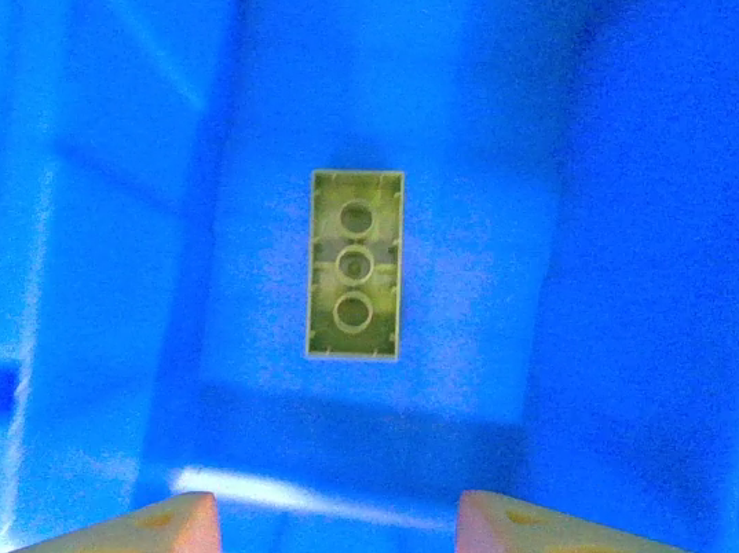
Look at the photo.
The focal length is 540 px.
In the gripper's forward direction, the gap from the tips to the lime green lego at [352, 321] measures 102 mm.
